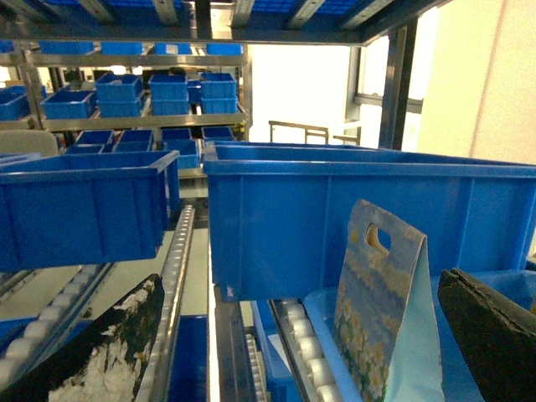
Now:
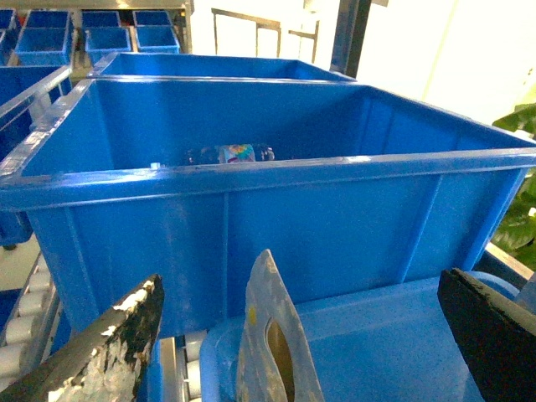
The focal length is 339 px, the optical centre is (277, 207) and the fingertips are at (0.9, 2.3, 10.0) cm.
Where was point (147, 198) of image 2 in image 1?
[285, 174]
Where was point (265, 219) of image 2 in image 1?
[352, 201]
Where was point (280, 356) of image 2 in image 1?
[378, 243]
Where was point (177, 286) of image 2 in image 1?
[289, 252]
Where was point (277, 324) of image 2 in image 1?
[374, 224]
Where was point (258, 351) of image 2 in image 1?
[360, 252]
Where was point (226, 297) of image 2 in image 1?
[322, 266]
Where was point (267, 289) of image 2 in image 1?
[364, 212]
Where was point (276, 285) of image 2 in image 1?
[371, 207]
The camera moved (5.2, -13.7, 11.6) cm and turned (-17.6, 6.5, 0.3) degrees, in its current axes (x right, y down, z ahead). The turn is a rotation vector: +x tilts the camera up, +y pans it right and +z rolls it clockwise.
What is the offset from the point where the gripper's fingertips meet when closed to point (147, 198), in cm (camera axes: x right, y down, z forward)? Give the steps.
In image 1: (285, 174)
Lens distortion: small
With the camera's turn undone = (285, 174) rotated by (17.6, -6.5, -0.3) degrees = (245, 62)
Disparity in y = 62 - 198 = -136 px
Pixels from centre = 62 - 207 = -145 px
Depth = (focal length * move down - pixels from centre * move ahead) / disparity = (339 * (-13.7) - (-145) * 11.6) / (-136) = (-4644.3 - (-1682)) / (-136) = -2962.3 / (-136) = 21.8 cm
Right of the camera = (x - centre x) * depth / focal length = (147 - 277) * 21.8 / 339 = -8.4 cm
Down from the camera = (y - centre y) * depth / focal length = (198 - 207) * 21.8 / 339 = -0.6 cm
Offset = (right, down, depth) - fingertips = (-8.4, -0.6, 21.8) - (0.9, 2.3, 10.0) = (-9.3, -2.9, 11.8) cm
Would closing now pinch that exact spot? no
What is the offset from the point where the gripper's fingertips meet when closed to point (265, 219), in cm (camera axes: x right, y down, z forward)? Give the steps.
In image 1: (352, 201)
Lens distortion: small
With the camera's turn undone = (352, 201) rotated by (17.6, -6.5, -0.3) degrees = (315, 94)
Disparity in y = 94 - 219 = -125 px
Pixels from centre = 94 - 207 = -113 px
Depth = (focal length * move down - pixels from centre * move ahead) / disparity = (339 * (-13.7) - (-113) * 11.6) / (-125) = (-4644.3 - (-1310.8)) / (-125) = -3333.5 / (-125) = 26.7 cm
Right of the camera = (x - centre x) * depth / focal length = (265 - 277) * 26.7 / 339 = -0.9 cm
Down from the camera = (y - centre y) * depth / focal length = (219 - 207) * 26.7 / 339 = 0.9 cm
Offset = (right, down, depth) - fingertips = (-0.9, 0.9, 26.7) - (0.9, 2.3, 10.0) = (-1.8, -1.4, 16.7) cm
Would closing now pinch that exact spot? no
